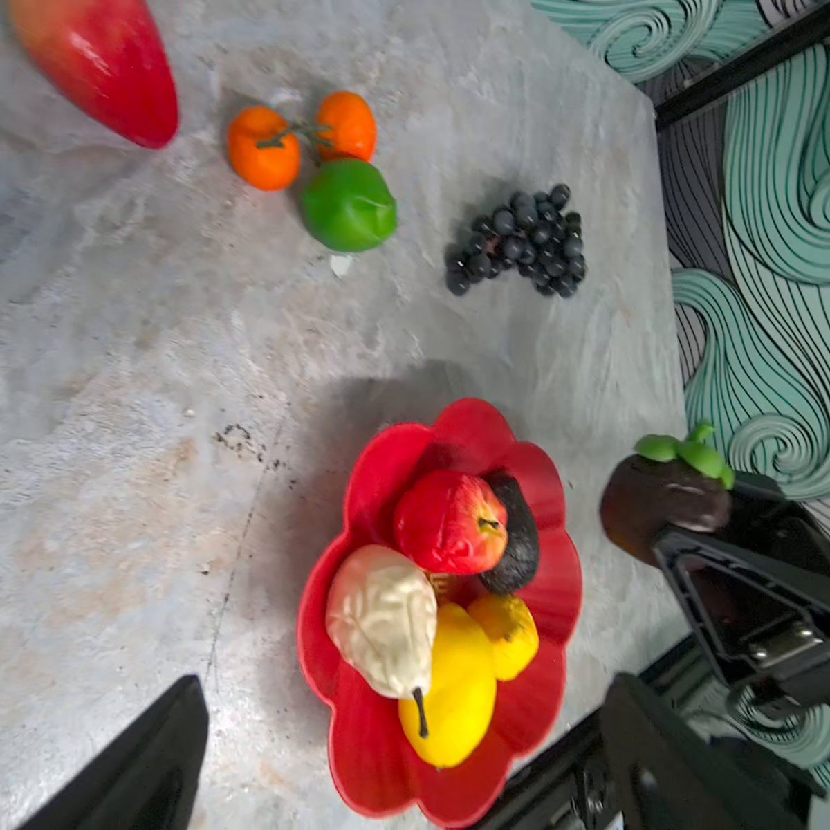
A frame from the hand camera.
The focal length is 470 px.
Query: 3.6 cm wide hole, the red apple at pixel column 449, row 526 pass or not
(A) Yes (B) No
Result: (B) No
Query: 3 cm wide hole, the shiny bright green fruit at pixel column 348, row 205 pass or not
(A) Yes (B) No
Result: (B) No
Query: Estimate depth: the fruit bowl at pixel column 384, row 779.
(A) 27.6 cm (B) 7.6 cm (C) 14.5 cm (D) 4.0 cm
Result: (A) 27.6 cm
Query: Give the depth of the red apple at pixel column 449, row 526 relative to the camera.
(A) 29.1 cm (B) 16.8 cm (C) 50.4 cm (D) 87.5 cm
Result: (A) 29.1 cm
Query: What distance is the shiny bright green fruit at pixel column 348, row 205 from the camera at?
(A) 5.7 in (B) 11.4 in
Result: (B) 11.4 in
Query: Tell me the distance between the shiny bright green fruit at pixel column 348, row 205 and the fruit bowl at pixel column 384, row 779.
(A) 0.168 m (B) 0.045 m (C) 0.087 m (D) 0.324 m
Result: (D) 0.324 m
